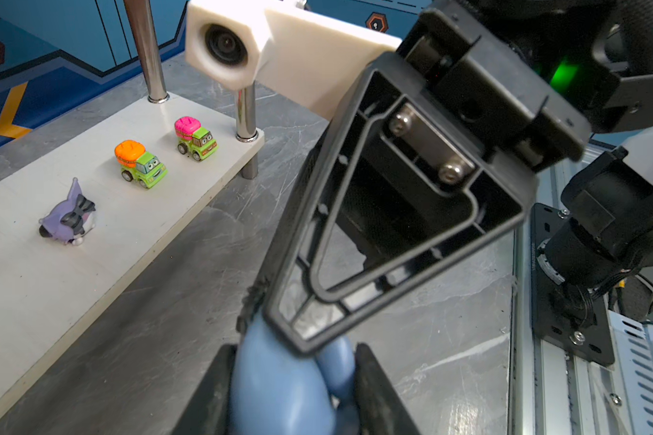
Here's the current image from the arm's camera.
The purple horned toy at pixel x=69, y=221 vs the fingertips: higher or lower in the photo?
Higher.

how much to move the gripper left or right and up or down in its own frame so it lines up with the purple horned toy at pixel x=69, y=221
19.5 cm left; 7.0 cm down.

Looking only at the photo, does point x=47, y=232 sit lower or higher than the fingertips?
Higher.

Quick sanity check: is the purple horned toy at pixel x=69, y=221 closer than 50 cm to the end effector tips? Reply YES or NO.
YES.

